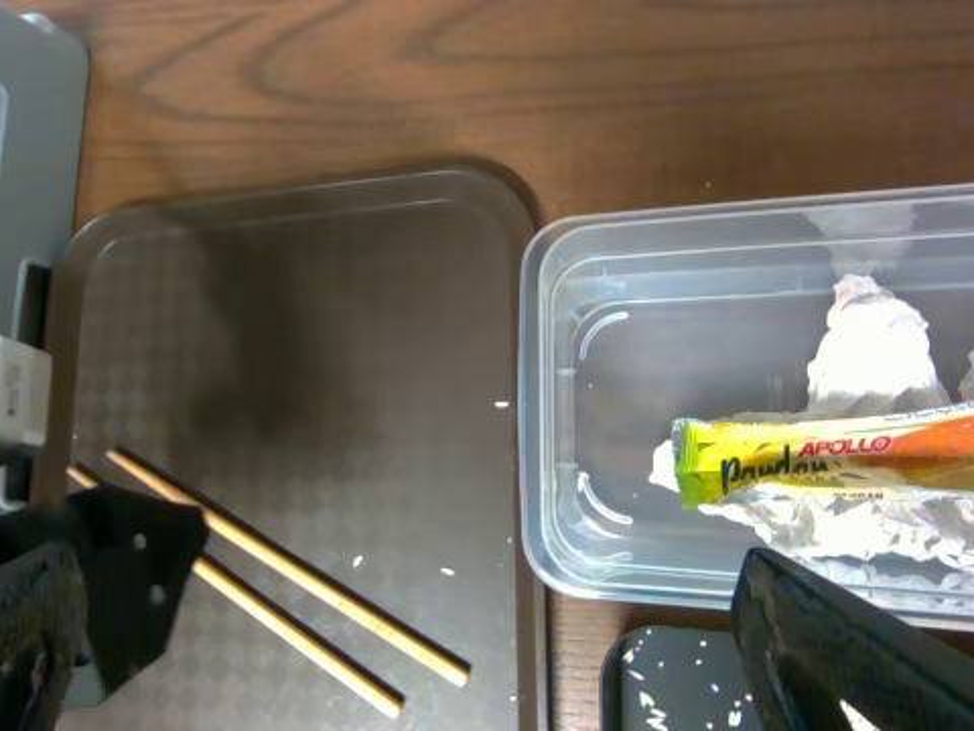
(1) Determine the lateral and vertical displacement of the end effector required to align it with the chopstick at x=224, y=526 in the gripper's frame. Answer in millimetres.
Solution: Left by 100 millimetres, down by 165 millimetres
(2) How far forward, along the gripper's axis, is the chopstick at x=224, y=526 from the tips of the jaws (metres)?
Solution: Approximately 0.224 metres
